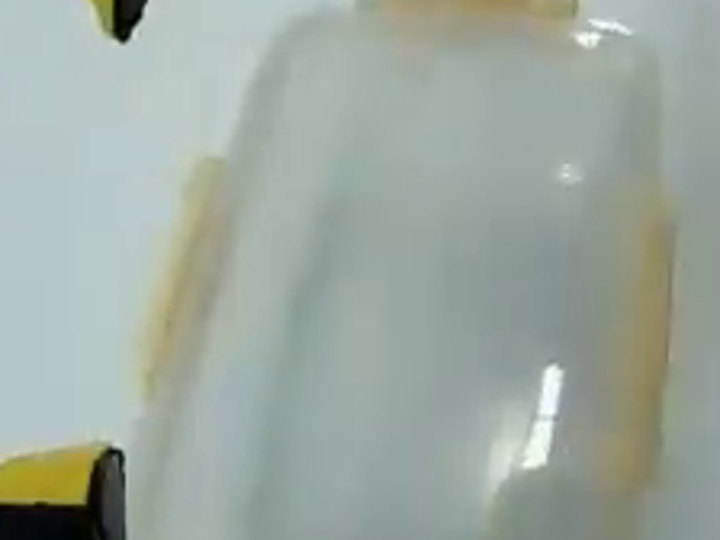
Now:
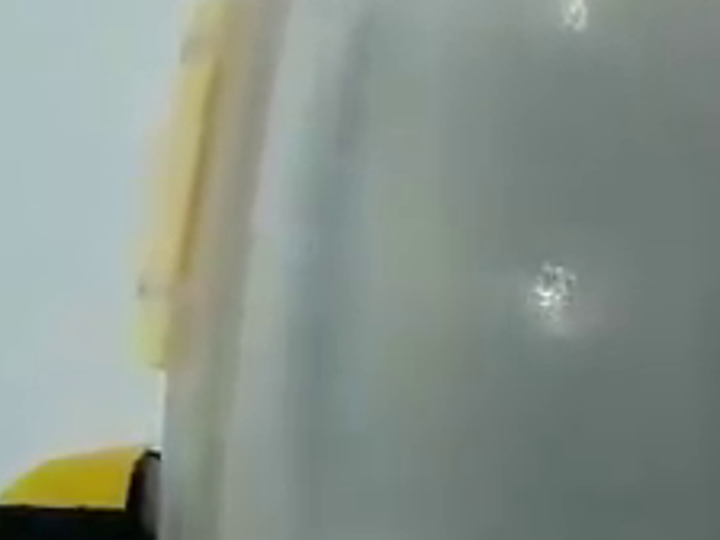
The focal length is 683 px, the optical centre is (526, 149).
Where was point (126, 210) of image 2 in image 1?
out of view
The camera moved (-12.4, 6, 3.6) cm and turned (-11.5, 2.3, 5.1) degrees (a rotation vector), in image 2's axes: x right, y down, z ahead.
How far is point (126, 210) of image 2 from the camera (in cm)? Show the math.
Match in image 1: out of view, so can't triangulate
Estimated depth ≈ 17.3 cm
